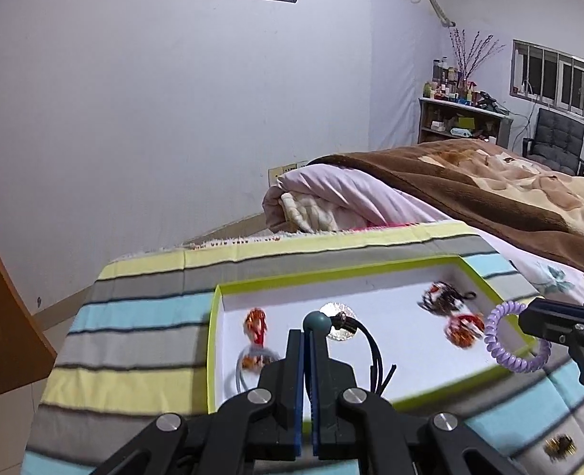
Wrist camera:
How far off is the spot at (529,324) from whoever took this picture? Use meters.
0.137

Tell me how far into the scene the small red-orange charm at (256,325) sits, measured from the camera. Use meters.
0.258

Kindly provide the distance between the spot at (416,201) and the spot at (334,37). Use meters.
1.277

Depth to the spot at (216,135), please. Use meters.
1.179

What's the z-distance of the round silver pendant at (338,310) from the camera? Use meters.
0.141

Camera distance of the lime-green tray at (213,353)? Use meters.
0.208

